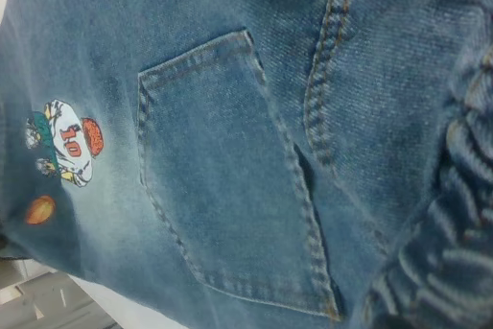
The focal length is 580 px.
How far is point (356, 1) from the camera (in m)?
0.174
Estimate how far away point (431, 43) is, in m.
0.157
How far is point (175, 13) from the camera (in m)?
0.258
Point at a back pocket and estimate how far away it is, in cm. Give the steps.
Pixel: (223, 181)
Endpoints: (175, 57), (271, 303)
Size in the image = sqrt((271 - 175)^2 + (303 - 57)^2) = 264 px
Real size: about 12.2 cm
Depth = focal length * real size / size in the image = 580 * 12.2 / 264 = 26.8 cm
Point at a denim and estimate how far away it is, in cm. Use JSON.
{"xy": [270, 133], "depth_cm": 23.1}
